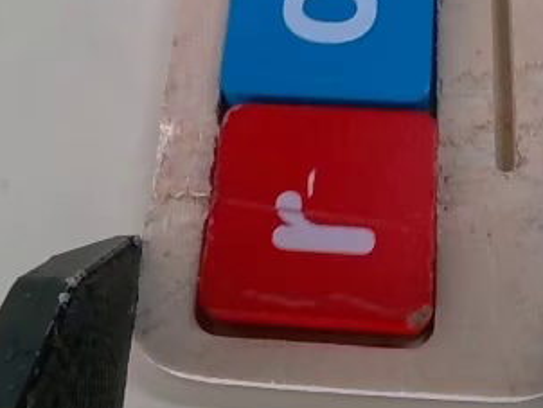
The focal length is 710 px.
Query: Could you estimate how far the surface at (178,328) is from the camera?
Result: 3.9 inches
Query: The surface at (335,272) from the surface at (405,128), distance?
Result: 0.9 inches
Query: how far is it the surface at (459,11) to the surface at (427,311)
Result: 1.9 inches
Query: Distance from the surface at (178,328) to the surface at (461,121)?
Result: 1.9 inches
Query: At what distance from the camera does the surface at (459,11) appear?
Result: 4.2 inches
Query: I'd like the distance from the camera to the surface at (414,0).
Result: 4.0 inches
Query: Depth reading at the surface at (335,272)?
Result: 3.5 inches
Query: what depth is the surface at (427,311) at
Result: 3.4 inches
